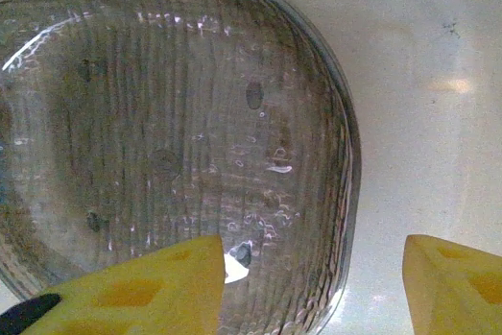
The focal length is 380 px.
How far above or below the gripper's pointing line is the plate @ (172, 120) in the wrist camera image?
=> 7 mm up
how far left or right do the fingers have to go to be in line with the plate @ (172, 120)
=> 53 mm left
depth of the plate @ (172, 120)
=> about 143 mm
